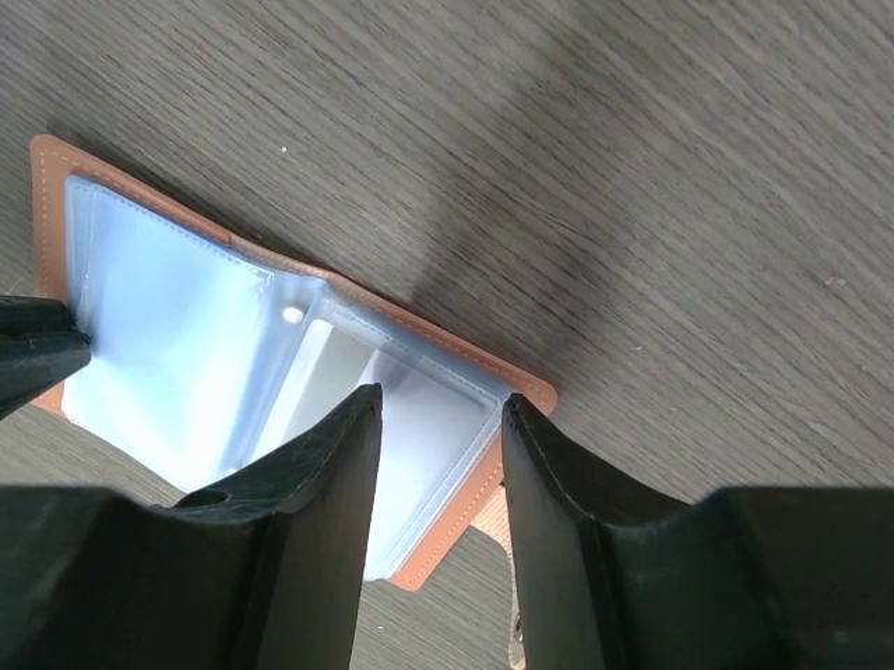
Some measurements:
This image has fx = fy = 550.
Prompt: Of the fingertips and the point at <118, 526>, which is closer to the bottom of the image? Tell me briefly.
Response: The point at <118, 526> is closer to the bottom edge than the fingertips.

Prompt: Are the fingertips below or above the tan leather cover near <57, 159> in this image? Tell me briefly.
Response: The fingertips appear below the tan leather cover near <57, 159> in the image.

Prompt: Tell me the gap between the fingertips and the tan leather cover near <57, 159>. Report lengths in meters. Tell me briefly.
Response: The gap between the jaw tips and the tan leather cover near <57, 159> is about 0.123m.

